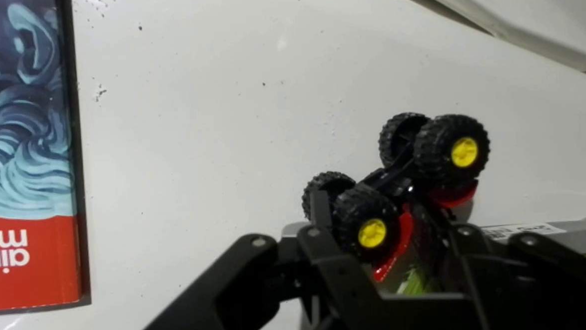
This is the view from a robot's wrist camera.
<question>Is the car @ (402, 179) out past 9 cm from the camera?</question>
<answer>Yep.</answer>
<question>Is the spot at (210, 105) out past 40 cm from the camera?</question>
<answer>Nope.</answer>
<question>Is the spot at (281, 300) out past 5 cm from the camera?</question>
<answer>Yep.</answer>
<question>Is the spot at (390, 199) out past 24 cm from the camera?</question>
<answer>Nope.</answer>
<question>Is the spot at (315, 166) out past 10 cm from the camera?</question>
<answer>Yep.</answer>
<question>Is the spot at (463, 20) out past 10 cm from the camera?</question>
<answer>Yep.</answer>
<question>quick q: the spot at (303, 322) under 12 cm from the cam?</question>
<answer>Nope.</answer>
